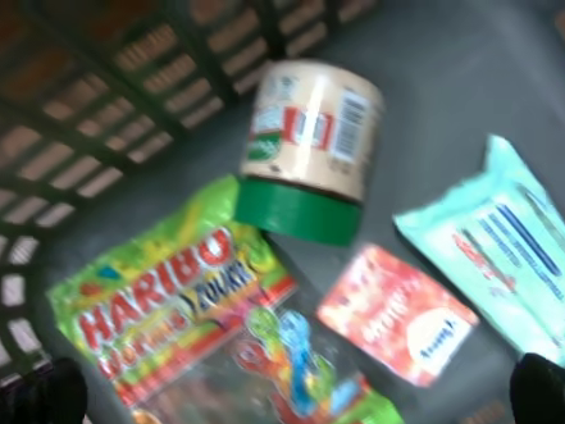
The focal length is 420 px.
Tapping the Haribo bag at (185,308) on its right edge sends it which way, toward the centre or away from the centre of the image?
away from the centre
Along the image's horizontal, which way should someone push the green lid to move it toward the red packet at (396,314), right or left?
right
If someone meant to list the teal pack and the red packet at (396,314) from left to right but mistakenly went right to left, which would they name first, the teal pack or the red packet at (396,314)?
the teal pack
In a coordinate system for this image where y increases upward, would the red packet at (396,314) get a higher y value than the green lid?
no
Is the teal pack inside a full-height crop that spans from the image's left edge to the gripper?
no
